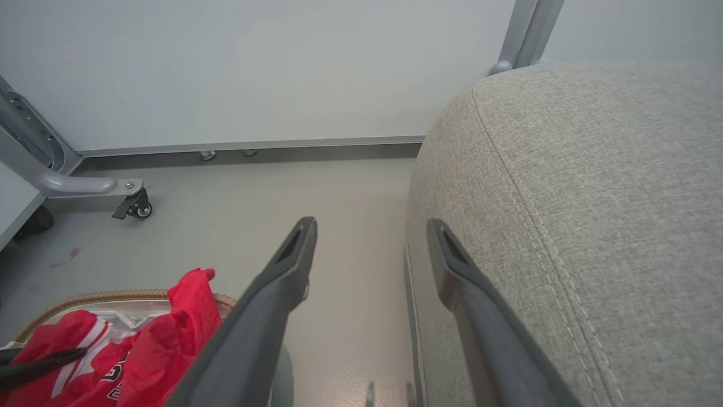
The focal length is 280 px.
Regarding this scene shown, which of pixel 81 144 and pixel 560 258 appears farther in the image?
pixel 81 144

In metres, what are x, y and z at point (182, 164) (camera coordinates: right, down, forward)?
(-0.464, -0.101, 0.712)

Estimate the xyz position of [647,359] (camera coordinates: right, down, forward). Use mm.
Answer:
(113, 61, 102)

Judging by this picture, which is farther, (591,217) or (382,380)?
(382,380)

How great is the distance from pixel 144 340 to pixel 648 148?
15.71 inches

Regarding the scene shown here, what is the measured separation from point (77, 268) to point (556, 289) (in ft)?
2.520

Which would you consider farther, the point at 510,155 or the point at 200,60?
the point at 200,60

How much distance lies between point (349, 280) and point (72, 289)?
52.6cm

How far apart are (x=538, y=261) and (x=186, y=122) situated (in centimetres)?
67.7

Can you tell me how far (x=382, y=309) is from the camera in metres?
0.449

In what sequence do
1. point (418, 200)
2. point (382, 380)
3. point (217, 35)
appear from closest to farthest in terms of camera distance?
1. point (418, 200)
2. point (382, 380)
3. point (217, 35)

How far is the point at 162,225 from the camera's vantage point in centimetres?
58.3

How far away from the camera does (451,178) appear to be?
0.231m

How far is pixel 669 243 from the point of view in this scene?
121mm

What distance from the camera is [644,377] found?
99mm

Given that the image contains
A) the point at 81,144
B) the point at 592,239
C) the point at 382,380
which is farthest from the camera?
the point at 81,144

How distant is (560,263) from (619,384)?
0.178 feet

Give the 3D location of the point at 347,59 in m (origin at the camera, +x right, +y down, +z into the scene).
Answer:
(-0.023, -0.259, 0.497)

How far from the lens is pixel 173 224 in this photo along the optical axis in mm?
584

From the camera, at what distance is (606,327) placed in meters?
0.114

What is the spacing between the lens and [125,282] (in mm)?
500

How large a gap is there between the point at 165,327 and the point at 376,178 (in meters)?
0.479

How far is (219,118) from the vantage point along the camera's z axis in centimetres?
58.3
